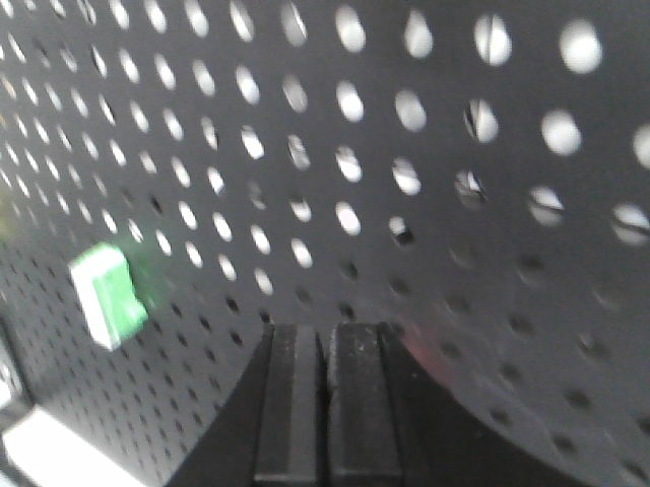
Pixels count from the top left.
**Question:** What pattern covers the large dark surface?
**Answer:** Rows of round holes

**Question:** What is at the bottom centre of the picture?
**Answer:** Black gripper fingers

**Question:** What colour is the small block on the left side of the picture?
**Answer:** Green

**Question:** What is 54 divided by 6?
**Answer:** 9

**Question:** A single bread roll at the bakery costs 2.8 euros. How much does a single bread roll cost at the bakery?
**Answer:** 2.8 euros

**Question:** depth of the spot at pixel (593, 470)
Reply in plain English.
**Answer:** That's 140 mm.

